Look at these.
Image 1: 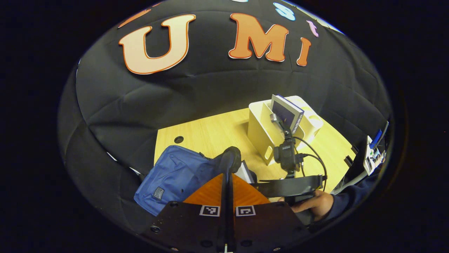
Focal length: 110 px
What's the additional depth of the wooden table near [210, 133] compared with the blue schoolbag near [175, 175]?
By about 29.8 centimetres.

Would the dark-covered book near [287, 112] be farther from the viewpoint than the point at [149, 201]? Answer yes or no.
yes

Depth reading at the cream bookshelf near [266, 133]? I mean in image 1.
About 39.6 centimetres from the camera.

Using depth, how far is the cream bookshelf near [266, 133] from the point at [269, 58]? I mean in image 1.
It comes to 46.3 centimetres.

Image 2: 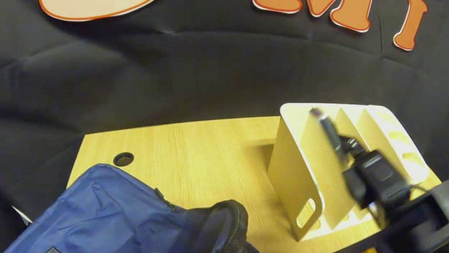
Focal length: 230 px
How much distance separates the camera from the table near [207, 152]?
Approximately 60.9 centimetres.

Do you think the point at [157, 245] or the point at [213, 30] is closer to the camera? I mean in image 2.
That would be the point at [157, 245].

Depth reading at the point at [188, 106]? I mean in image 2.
65.0 centimetres or so.

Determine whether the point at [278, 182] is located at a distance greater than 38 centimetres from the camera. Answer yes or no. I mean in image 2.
yes

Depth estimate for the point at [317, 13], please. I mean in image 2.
That's 47.8 centimetres.

